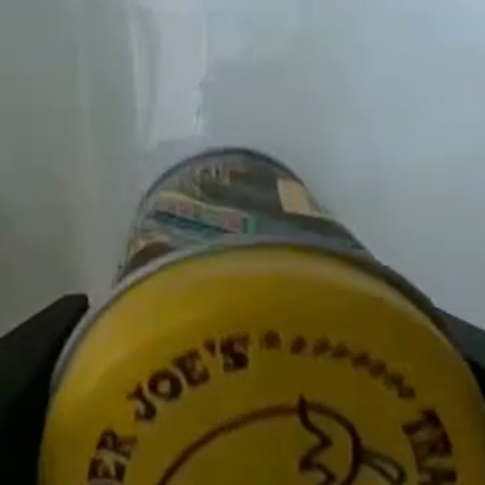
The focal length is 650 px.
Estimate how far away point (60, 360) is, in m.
0.074
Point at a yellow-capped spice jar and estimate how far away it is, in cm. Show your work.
Pixel: (270, 430)
Edge pixels: (60, 359), (464, 359)
Size in the image = 464 - 60 = 404 px
Real size ≈ 4.3 cm
Depth = focal length × real size / size in the image = 650 × 4.3 / 404 = 6.9 cm
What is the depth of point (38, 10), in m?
0.188
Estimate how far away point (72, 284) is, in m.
0.200
